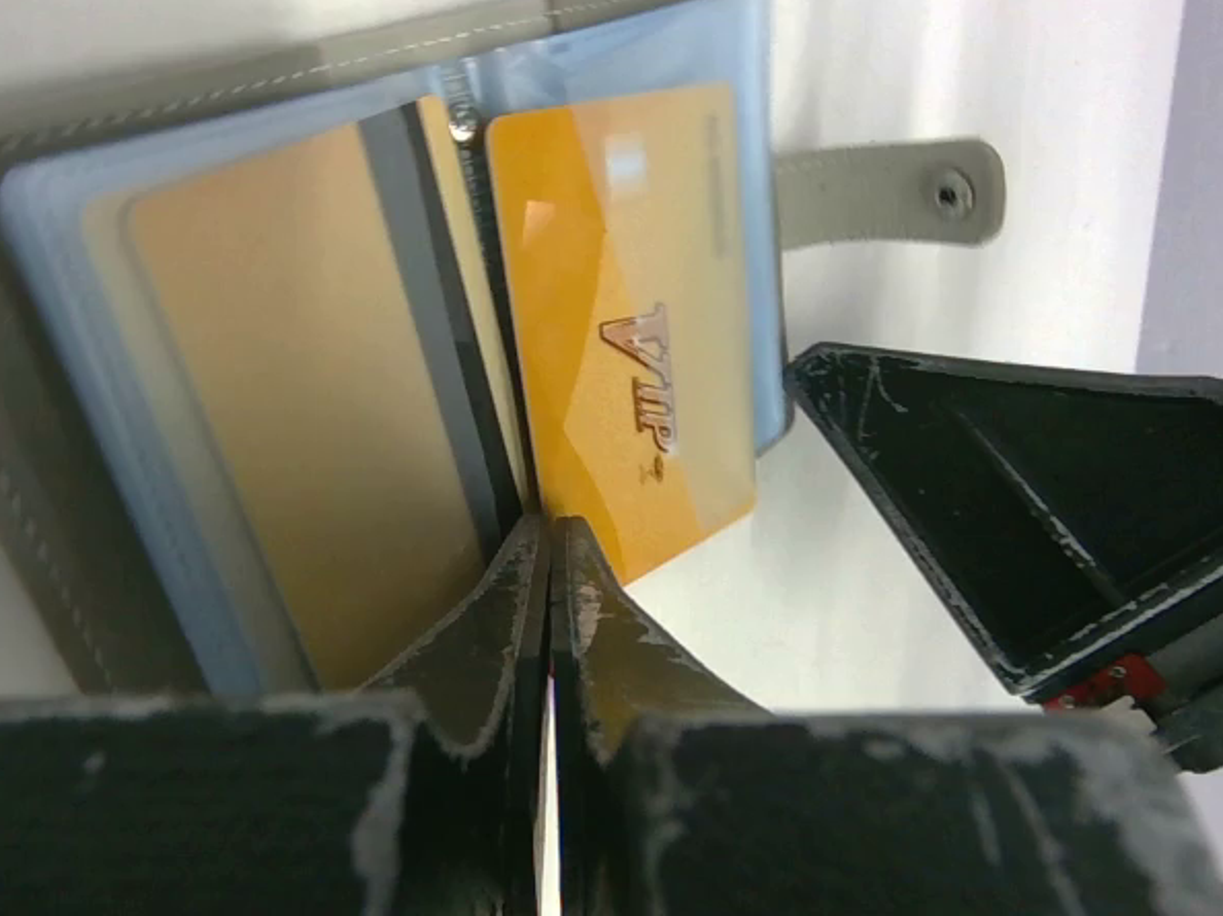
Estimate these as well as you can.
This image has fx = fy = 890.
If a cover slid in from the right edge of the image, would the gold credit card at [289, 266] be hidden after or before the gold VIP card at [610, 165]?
After.
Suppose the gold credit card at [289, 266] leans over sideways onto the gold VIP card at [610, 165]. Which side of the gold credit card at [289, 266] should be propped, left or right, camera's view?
Right.
